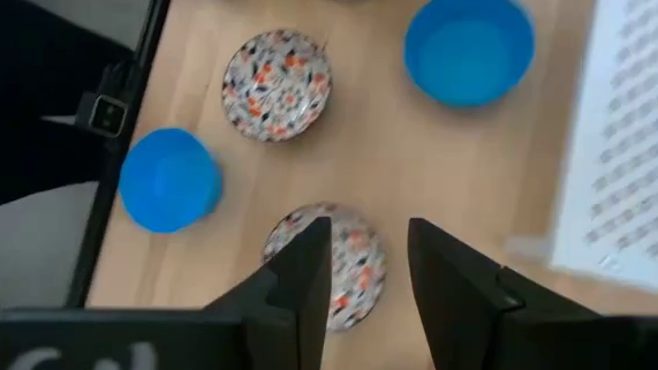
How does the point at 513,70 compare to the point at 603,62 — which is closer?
the point at 603,62

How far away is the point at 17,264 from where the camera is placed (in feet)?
4.75

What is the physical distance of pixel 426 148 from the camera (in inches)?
15.80

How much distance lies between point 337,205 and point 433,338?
299 millimetres

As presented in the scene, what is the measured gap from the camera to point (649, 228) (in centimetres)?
21.3

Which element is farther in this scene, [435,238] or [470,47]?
[470,47]

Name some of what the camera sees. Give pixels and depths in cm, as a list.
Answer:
- speckled bowl [356, 262]: 36.8 cm

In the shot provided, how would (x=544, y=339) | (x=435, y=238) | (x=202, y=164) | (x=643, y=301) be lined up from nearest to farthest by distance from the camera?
(x=544, y=339), (x=435, y=238), (x=643, y=301), (x=202, y=164)

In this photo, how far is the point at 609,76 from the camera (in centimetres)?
22.7

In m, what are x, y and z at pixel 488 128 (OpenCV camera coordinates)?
(0.167, -0.059, 0.388)

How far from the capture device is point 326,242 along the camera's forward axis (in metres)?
0.09

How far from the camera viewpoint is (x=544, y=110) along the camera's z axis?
1.236ft

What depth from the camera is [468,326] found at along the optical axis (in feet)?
0.22

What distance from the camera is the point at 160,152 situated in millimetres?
466

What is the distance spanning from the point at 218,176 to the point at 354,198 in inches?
6.27

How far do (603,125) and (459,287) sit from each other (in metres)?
0.22

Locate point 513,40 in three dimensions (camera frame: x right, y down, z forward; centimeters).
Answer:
(19.0, -14.9, 37.9)

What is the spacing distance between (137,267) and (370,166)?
1.047ft
